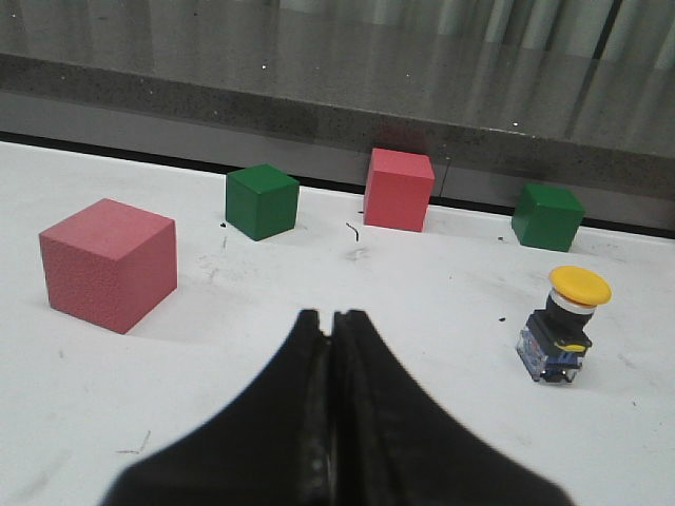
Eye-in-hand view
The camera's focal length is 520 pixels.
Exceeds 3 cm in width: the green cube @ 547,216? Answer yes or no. yes
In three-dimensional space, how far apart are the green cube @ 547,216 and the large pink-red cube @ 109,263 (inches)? The distance is about 15.5 in.
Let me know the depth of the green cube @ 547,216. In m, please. About 0.506 m.
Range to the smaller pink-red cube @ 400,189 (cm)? 49.5 cm or so.
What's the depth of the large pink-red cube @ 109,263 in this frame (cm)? Looks like 31.3 cm.
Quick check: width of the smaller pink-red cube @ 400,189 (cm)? roughly 6.1 cm
